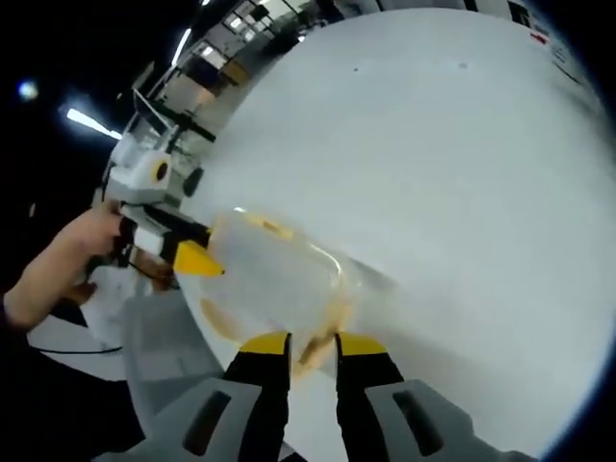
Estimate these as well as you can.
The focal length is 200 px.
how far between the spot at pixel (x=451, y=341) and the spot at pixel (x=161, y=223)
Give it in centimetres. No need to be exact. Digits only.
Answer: 34
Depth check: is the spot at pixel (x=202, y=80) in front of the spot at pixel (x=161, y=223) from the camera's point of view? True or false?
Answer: False
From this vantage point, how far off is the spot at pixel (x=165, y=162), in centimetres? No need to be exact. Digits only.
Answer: 19
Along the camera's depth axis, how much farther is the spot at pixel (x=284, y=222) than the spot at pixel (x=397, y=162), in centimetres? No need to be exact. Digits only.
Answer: 7
